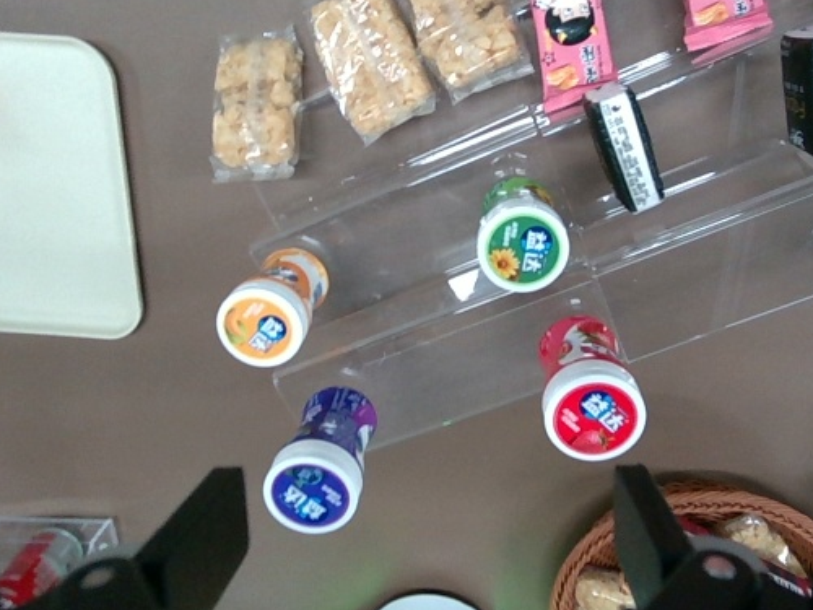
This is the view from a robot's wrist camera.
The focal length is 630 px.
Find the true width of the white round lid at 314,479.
Maybe 0.055 m.
